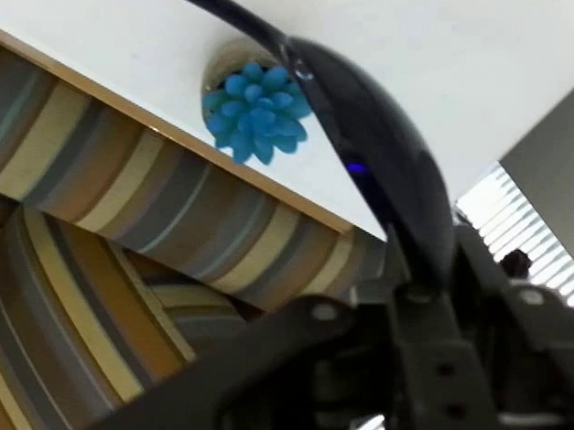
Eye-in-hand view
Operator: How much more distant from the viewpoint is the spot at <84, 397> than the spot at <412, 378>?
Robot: 0.538 m
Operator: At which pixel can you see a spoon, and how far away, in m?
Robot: <374, 130>, 0.147 m
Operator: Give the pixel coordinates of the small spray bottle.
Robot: I don't see any small spray bottle in this image.
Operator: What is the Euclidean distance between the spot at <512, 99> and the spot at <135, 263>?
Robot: 0.358 m
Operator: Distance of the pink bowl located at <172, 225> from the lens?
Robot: I can't spot any pink bowl.
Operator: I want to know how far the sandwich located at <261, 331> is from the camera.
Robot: I can't find the sandwich in this picture.
